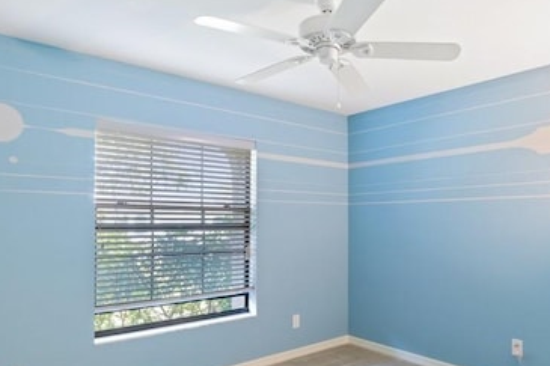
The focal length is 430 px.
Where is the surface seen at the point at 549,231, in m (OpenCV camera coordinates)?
(1.95, 0.34, 2.83)

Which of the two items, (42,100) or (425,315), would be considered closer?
(42,100)

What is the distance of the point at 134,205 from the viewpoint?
10.8ft

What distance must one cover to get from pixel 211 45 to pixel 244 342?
236cm

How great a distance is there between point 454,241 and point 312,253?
4.42 ft

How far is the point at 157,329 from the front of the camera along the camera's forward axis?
3330 mm

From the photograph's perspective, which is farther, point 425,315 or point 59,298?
point 425,315

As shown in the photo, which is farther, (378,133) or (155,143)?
(378,133)

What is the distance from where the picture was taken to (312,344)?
4067 mm

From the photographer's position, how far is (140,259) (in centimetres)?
329

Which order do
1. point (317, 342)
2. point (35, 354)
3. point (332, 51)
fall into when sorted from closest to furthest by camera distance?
1. point (332, 51)
2. point (35, 354)
3. point (317, 342)

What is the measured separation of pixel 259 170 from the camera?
3.89 metres

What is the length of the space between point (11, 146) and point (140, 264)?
1092 mm

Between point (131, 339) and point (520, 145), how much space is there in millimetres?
3163

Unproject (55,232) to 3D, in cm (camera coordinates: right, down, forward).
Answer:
(-138, 33, 295)

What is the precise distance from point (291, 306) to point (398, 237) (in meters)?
1.19

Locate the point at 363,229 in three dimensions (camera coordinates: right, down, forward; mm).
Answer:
(913, 480, 4283)

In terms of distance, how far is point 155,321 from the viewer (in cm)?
337

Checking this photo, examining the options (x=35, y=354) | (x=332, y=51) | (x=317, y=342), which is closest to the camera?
(x=332, y=51)

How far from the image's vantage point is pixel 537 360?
2812 mm

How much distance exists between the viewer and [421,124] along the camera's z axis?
3.80 metres

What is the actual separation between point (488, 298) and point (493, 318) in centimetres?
15

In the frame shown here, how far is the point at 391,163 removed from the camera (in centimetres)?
406
